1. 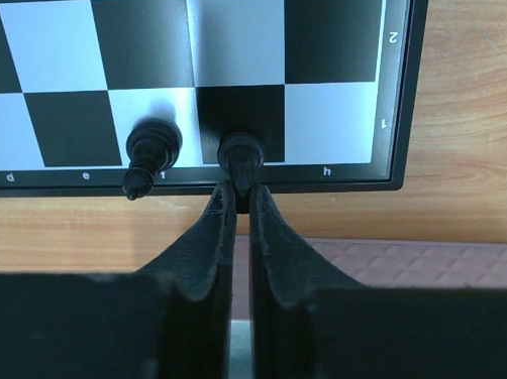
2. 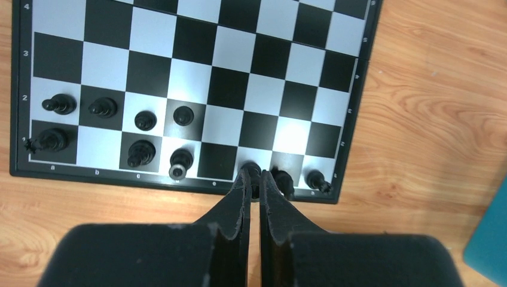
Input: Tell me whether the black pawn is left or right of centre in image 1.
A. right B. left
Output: B
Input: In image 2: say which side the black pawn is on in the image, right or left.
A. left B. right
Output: A
